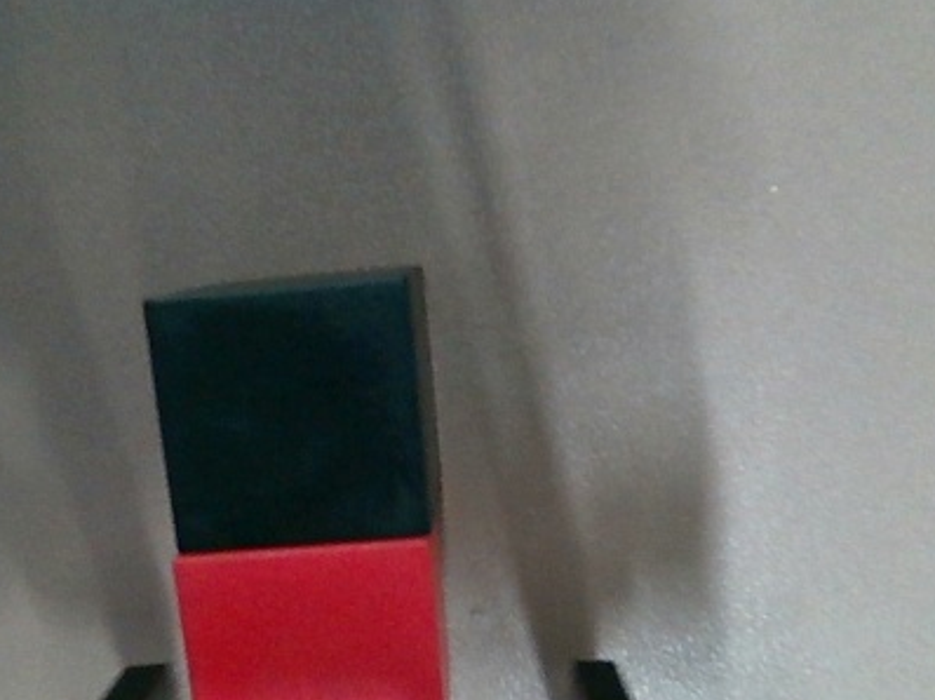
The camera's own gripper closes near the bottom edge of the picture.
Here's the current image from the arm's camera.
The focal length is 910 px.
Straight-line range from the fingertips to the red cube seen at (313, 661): 5 cm.
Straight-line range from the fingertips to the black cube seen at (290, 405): 7 cm.
